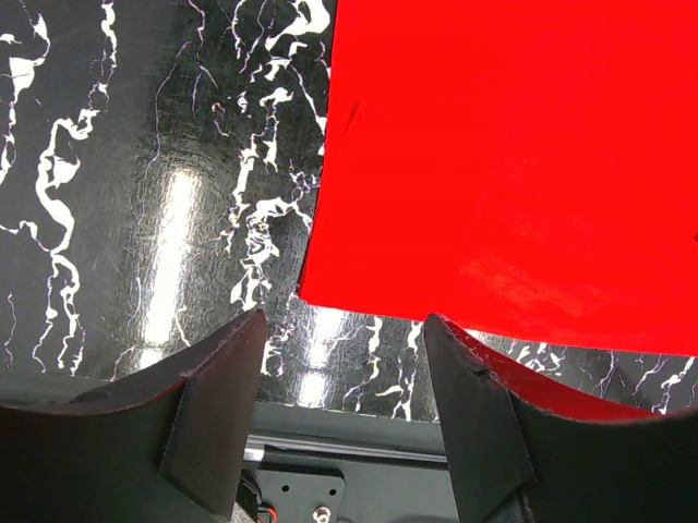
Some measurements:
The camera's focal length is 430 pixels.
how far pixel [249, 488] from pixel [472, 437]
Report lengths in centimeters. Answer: ~29.2 centimeters
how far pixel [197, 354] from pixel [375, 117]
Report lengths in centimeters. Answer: ~25.3 centimeters
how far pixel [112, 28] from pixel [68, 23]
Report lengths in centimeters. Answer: ~2.5 centimeters
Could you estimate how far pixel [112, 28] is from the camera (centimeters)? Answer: ~26.8 centimeters
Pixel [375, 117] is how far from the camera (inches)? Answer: ~12.2 inches
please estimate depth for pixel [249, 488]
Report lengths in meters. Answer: ~0.331 meters
